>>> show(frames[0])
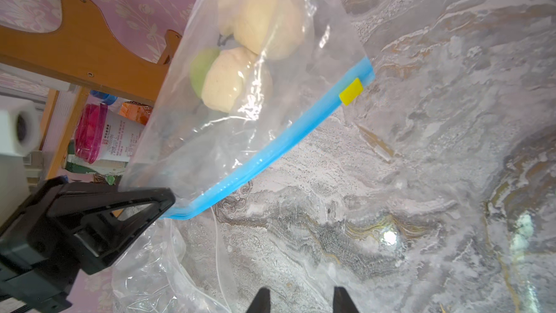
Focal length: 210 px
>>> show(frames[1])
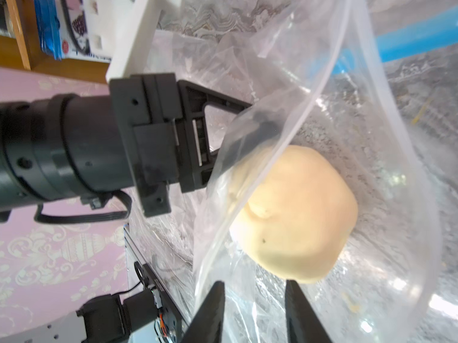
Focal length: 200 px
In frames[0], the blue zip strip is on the left.
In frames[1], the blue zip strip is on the right.
